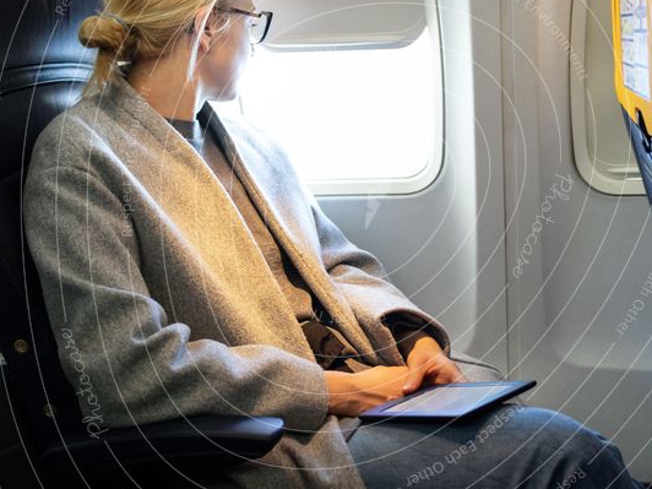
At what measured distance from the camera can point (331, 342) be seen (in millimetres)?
1666

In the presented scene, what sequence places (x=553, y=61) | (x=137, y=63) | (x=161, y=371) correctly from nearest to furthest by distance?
(x=161, y=371) → (x=137, y=63) → (x=553, y=61)

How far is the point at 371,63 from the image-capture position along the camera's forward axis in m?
2.32

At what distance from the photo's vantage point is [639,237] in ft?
7.35

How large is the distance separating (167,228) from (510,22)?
103 centimetres

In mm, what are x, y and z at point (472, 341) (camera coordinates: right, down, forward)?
(348, 230, 2296)

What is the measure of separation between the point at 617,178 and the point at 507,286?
0.35 meters

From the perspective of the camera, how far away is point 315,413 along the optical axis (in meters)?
1.40

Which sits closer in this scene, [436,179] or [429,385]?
[429,385]

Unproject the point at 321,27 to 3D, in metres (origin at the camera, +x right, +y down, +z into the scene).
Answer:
(-0.01, -0.50, 2.24)

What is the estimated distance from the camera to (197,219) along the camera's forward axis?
156 cm

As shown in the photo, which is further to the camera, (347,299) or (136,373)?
(347,299)

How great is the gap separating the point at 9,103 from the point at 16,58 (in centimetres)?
8

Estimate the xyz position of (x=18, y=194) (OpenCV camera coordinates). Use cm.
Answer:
(-44, -7, 140)

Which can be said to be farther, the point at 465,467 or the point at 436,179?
the point at 436,179

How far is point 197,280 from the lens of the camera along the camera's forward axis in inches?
57.7

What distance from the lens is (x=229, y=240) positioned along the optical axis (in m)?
1.57

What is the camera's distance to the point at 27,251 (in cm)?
138

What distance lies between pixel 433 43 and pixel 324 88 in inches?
12.3

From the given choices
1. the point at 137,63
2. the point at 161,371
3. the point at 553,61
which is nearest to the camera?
the point at 161,371

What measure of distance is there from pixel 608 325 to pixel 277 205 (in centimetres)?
97

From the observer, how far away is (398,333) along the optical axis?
176cm

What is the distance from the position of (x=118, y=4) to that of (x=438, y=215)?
102cm
